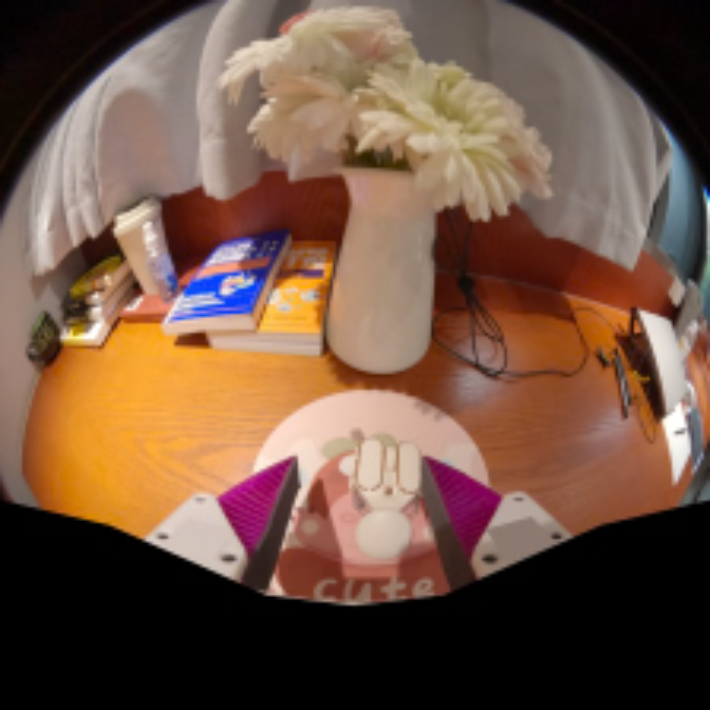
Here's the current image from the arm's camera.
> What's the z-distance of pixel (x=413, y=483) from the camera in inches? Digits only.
8.0
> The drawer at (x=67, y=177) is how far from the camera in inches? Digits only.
No drawer in this image.
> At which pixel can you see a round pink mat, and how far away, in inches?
(x=321, y=426), 10.7 inches
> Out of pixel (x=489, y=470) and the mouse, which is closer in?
mouse
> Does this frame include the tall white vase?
Yes.
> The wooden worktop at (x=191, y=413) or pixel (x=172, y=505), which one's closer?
pixel (x=172, y=505)
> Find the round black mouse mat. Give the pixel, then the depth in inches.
Can't see any round black mouse mat.
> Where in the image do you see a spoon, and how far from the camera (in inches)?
Can't see any spoon.
